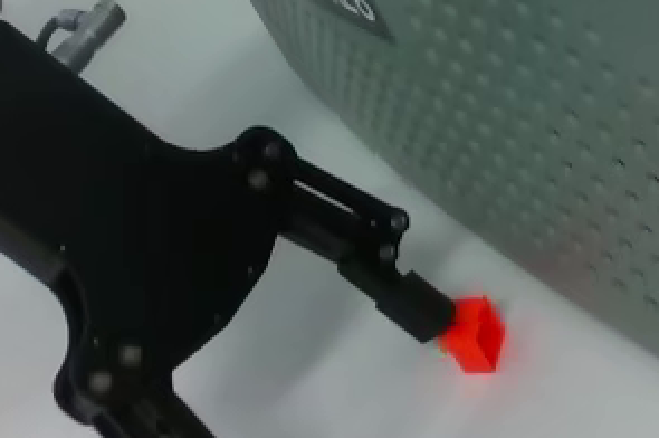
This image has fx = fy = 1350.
[INFO] object width the small red block: 19 millimetres
